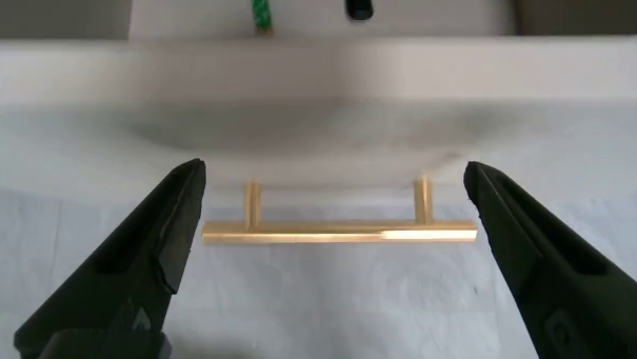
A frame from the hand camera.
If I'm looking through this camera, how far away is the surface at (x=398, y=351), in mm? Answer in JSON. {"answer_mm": 602}
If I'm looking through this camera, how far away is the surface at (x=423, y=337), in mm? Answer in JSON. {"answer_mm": 607}
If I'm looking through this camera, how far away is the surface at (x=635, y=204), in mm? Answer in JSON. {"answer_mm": 655}
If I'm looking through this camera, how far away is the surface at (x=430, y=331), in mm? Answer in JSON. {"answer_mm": 607}
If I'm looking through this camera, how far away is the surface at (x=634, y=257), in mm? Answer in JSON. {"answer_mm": 634}
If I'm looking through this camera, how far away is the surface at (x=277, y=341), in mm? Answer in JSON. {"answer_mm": 612}
